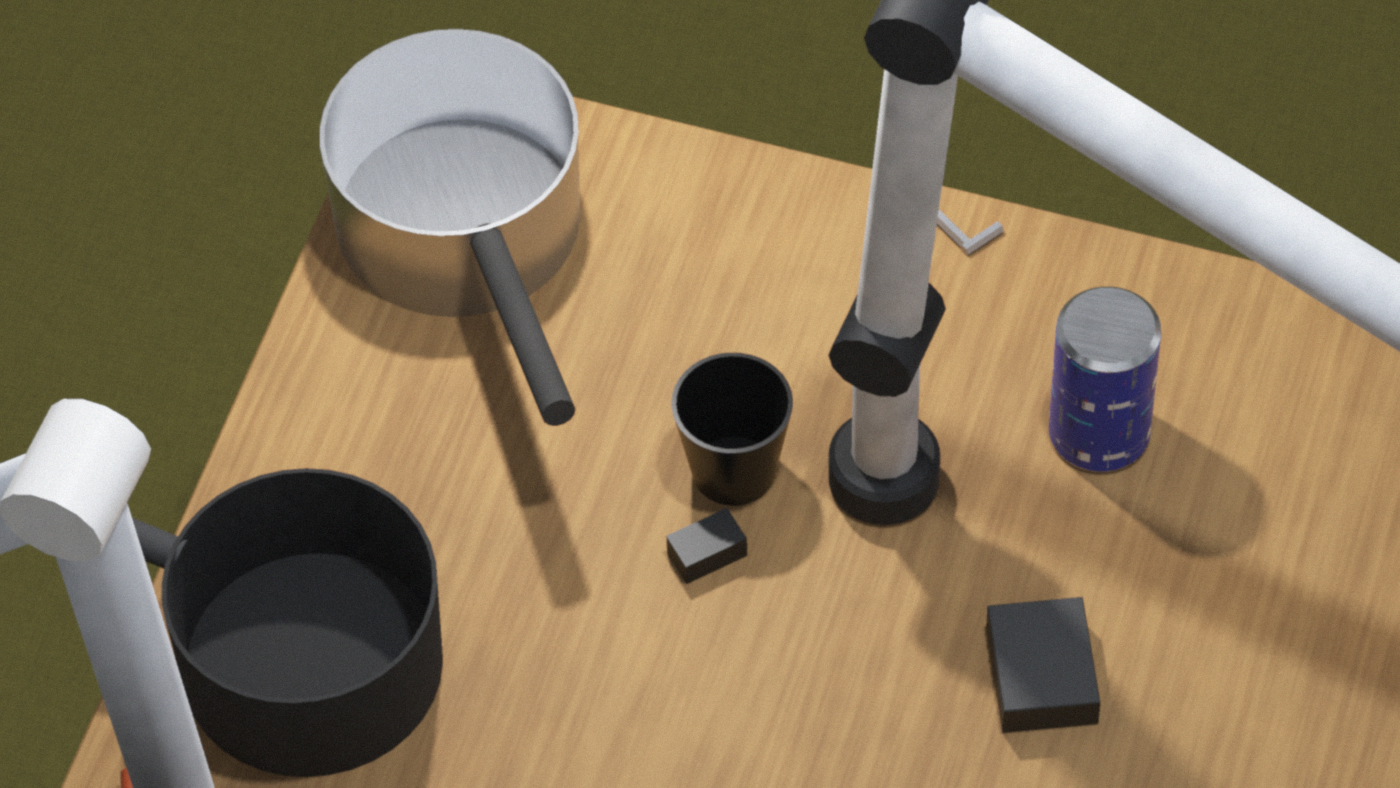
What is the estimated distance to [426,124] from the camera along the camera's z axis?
127.02 inches

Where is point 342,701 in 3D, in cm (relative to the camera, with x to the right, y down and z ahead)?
(-21.7, 18.7, 287.5)

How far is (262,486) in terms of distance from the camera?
2.96m

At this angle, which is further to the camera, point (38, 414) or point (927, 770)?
point (38, 414)

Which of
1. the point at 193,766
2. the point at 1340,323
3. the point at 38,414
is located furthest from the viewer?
the point at 38,414

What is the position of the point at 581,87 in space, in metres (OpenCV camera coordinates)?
(-0.101, -0.262, 4.044)

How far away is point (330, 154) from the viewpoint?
313.9 centimetres

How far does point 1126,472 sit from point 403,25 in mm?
1212

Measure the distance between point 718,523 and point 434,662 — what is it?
0.21 m

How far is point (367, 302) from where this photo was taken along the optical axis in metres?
3.15

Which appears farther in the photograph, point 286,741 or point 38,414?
point 38,414

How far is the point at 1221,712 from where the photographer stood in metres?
2.96

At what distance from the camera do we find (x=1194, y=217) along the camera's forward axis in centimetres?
264.2

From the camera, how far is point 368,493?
9.714 ft

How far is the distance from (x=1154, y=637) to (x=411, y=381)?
51.7 centimetres

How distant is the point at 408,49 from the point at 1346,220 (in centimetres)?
108.1

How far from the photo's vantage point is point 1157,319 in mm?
2982

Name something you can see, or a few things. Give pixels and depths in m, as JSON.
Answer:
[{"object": "block", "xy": [706, 545], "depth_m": 3.011}, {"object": "pot", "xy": [302, 620], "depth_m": 3.005}]
